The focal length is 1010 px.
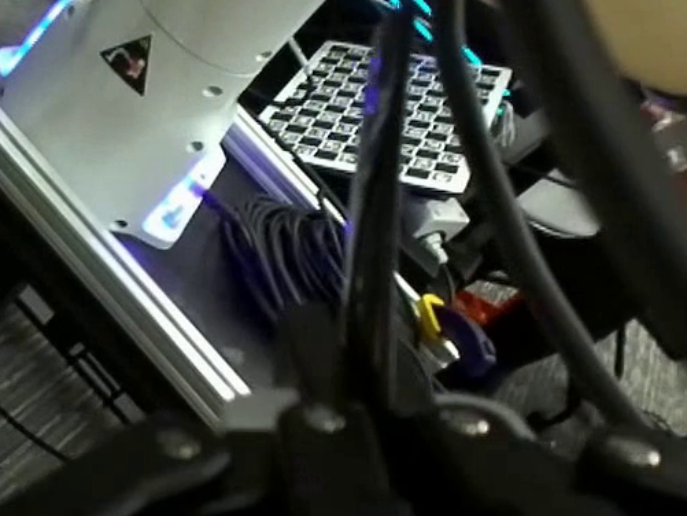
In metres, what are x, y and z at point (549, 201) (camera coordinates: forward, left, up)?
(1.103, -0.208, 0.059)

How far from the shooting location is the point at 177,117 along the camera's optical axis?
24.99 inches

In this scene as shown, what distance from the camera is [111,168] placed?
0.651 m

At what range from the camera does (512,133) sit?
1.070m

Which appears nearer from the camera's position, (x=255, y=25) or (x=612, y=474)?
(x=612, y=474)

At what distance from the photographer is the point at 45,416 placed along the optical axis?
177.5cm

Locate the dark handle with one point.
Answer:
(373, 196)

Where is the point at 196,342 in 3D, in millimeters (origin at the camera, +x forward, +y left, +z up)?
(631, 93, -53)

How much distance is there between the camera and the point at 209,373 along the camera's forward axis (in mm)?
623

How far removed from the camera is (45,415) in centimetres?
177.5

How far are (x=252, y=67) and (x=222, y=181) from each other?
0.200 metres

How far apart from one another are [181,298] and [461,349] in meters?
0.255

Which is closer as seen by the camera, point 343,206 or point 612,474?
point 612,474

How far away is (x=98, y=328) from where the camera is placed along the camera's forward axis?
2.079 feet

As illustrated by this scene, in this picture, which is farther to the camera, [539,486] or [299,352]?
[299,352]

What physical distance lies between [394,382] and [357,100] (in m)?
0.896

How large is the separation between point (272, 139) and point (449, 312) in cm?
21.4

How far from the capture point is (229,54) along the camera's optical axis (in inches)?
24.15
